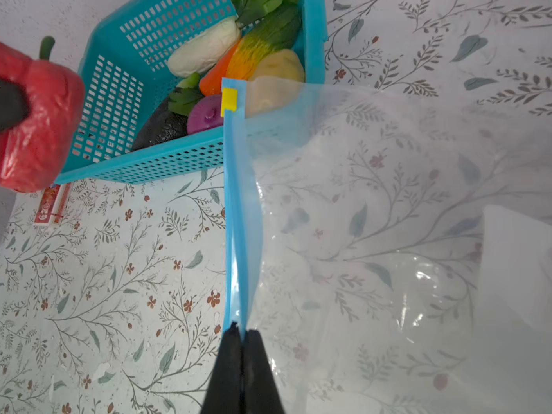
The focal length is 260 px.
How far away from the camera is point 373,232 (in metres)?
0.255

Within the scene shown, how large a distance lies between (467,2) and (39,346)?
2.261 ft

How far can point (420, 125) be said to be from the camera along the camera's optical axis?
0.875ft

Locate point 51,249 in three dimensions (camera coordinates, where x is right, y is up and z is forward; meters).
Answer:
(-0.403, -0.073, 0.426)

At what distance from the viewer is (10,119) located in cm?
11.1

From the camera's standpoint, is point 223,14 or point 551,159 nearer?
point 551,159

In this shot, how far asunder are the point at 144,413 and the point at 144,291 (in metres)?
0.122

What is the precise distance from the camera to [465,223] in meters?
0.234

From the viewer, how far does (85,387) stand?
0.319m

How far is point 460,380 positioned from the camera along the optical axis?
0.686 feet

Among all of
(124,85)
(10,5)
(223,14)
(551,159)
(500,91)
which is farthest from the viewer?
(10,5)

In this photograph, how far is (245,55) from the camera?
1.023 feet

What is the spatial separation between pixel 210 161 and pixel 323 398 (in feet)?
0.789

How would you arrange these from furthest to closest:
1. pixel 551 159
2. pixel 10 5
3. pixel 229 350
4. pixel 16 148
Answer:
1. pixel 10 5
2. pixel 551 159
3. pixel 16 148
4. pixel 229 350

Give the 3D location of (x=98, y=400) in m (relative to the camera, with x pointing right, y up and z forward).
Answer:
(-0.220, -0.223, 0.307)

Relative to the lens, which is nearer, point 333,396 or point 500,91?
point 333,396

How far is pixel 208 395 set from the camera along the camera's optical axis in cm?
6.6

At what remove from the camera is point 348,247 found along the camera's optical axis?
0.847ft

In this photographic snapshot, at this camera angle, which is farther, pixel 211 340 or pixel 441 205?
pixel 211 340

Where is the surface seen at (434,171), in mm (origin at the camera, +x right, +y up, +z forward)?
(138, 30, 252)

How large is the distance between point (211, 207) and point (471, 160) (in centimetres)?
26.3

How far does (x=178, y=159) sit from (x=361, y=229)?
0.203 m

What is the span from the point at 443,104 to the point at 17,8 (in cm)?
73.6
